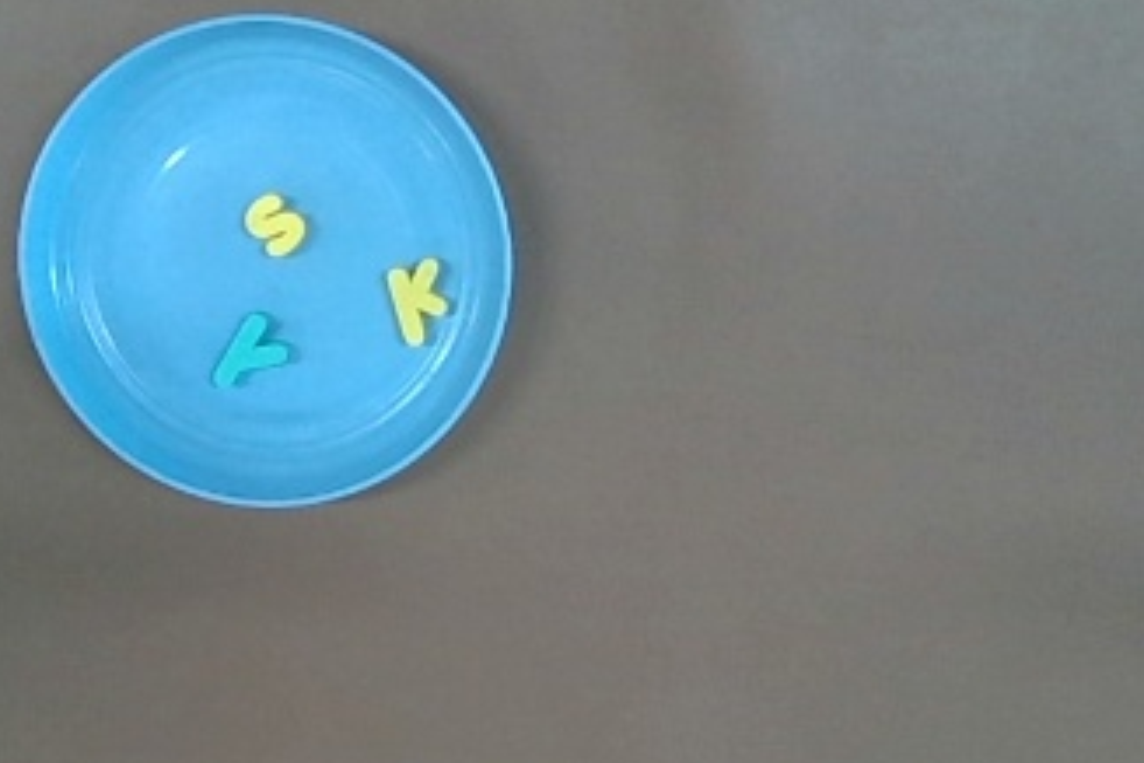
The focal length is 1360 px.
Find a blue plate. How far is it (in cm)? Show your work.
Location: (264, 222)
Endpoints: (90, 84), (441, 436)
Size in the image = sqrt((441 - 90)^2 + (436 - 84)^2) = 497 px
Actual size ≈ 19.7 cm
Depth = focal length * actual size / size in the image = 1360 * 19.7 / 497 = 53.9 cm
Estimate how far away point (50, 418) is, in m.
0.578
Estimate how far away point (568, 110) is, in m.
0.552
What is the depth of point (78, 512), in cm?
58.4
